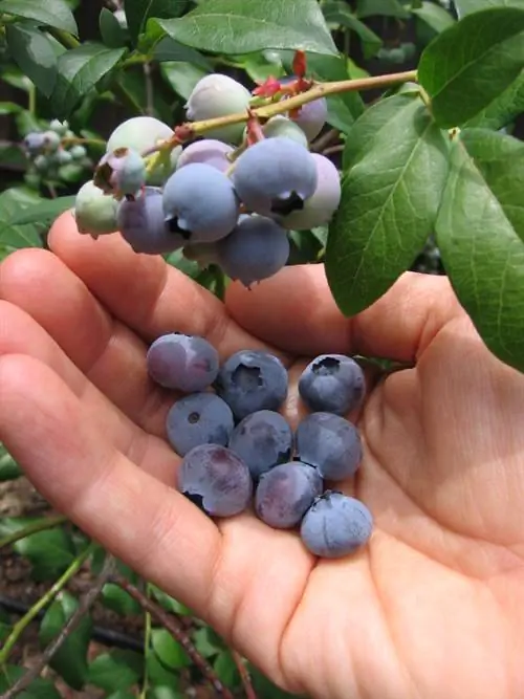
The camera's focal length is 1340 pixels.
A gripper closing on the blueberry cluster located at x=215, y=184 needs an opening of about 0.053 m.
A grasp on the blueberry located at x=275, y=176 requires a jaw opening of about 0.016 m.
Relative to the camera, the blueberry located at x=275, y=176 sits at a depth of 0.255 m.
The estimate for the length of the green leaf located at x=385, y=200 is 0.047 m.
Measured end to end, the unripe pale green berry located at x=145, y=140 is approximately 0.014 m.
